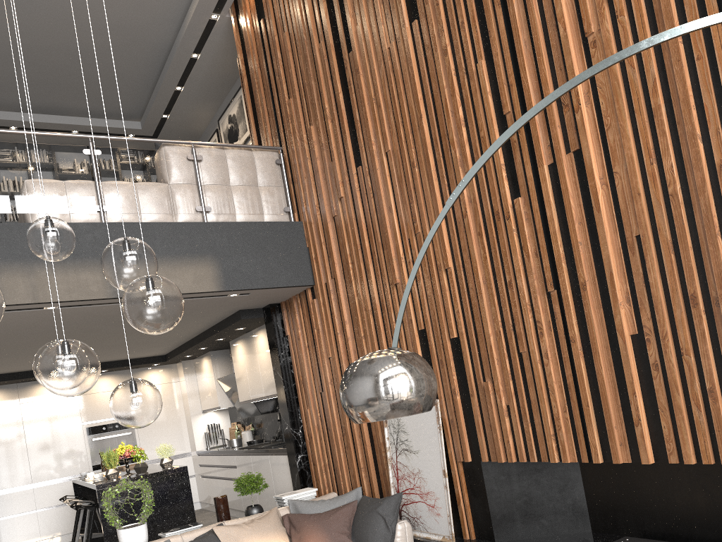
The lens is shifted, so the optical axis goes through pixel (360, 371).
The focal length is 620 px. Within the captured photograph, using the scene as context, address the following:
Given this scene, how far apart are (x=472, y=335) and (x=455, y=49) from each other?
5.74 feet

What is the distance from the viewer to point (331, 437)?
5839mm

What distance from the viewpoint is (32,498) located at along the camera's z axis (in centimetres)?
848

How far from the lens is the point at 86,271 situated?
4.71 m

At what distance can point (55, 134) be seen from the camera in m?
4.78

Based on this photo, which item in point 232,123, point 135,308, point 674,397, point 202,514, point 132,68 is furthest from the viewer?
point 202,514

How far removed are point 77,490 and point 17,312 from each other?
12.7 feet

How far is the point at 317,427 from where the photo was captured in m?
6.05

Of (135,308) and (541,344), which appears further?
(541,344)

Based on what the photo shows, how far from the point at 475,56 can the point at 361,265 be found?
1788 mm

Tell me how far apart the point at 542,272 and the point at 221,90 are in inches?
243

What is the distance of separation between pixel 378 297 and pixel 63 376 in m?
2.82

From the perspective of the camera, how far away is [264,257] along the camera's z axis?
548 cm

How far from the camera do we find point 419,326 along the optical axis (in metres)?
4.44

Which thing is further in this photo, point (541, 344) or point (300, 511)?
point (300, 511)

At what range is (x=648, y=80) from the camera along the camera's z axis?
276 centimetres

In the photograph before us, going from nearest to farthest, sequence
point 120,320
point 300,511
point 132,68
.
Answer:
point 300,511
point 120,320
point 132,68

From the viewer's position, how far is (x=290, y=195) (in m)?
5.92

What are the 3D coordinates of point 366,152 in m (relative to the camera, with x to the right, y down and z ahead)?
(0.04, -1.68, 4.74)

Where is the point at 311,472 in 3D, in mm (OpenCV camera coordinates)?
(-506, 1026, 6280)

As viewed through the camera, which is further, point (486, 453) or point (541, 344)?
point (486, 453)

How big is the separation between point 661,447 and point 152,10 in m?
6.60

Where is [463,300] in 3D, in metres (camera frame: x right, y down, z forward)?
(0.67, -0.46, 4.01)
